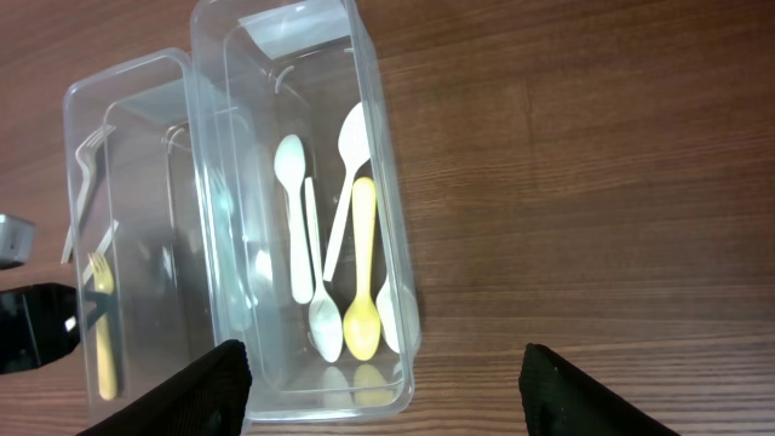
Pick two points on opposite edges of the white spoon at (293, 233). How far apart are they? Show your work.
Physical size ~ 15.7 cm
Edges: (288, 136), (298, 301)
Apparent size = sqrt((298 - 288)**2 + (301 - 136)**2) = 165 px
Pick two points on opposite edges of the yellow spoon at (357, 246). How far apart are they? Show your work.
Physical size ~ 15.6 cm
Edges: (355, 182), (363, 360)
Apparent size = sqrt((363 - 355)**2 + (360 - 182)**2) = 178 px
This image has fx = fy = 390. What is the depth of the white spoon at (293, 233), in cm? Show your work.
Depth = focal length * physical size / apparent size = 390 * 15.7 / 165 = 37.1 cm
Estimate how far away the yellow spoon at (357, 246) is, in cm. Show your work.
Depth = focal length * physical size / apparent size = 390 * 15.6 / 178 = 34.2 cm
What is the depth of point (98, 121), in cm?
35.5
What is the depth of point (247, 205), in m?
0.355
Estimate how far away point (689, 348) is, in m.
0.291
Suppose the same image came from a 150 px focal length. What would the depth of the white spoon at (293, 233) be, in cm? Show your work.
Depth = focal length * physical size / apparent size = 150 * 15.7 / 165 = 14.3 cm
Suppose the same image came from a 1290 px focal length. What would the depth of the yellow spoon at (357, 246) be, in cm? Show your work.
Depth = focal length * physical size / apparent size = 1290 * 15.6 / 178 = 113.1 cm
